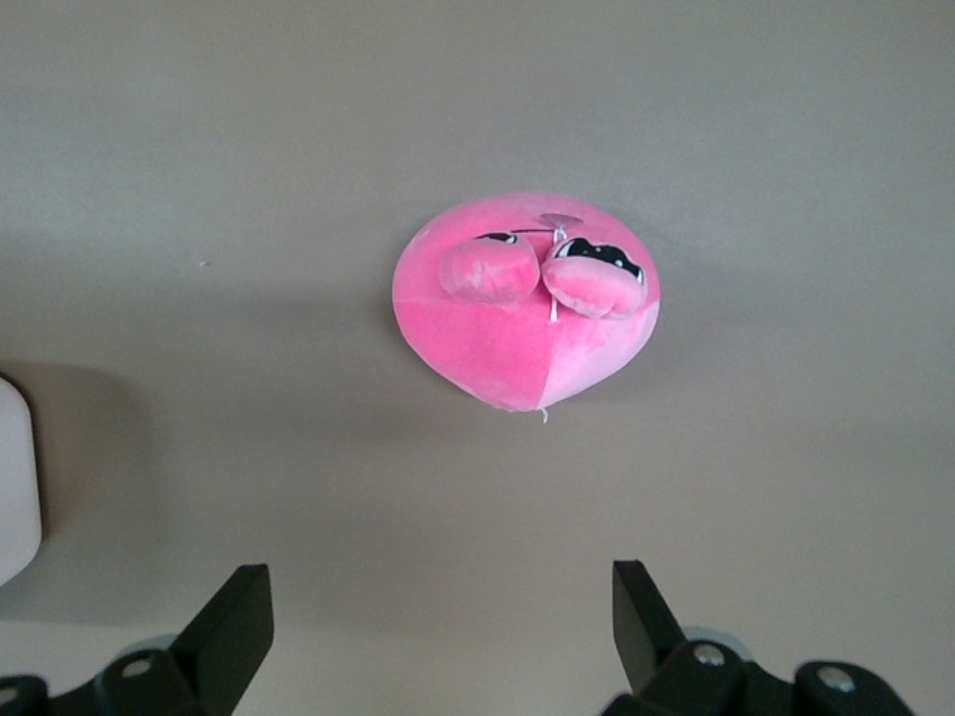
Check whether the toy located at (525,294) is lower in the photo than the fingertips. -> No.
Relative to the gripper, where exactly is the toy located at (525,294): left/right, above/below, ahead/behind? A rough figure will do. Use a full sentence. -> Relative to the gripper's fingertips, the toy located at (525,294) is positioned 0.04 m right, 0.08 m up and 0.15 m forward.
